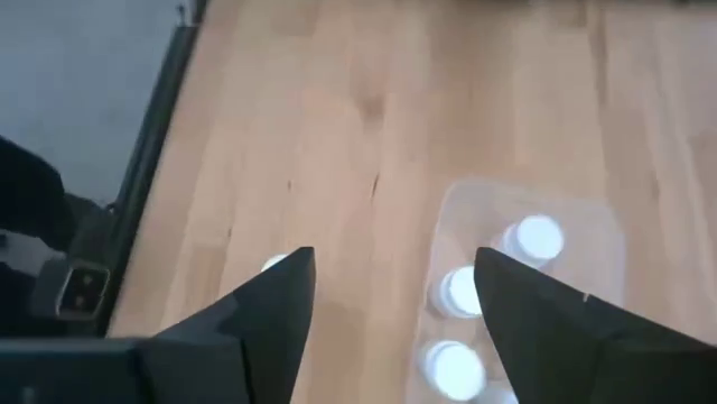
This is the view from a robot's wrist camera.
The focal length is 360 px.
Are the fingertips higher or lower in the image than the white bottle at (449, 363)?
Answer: The fingertips are higher in the image.
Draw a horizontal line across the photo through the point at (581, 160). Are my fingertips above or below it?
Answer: In the photo, the fingertips are below the point at (581, 160).
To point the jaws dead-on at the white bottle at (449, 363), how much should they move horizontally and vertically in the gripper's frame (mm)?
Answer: Just 54mm to the right and 143mm down.
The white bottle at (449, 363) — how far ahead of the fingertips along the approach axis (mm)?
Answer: 105mm or so.
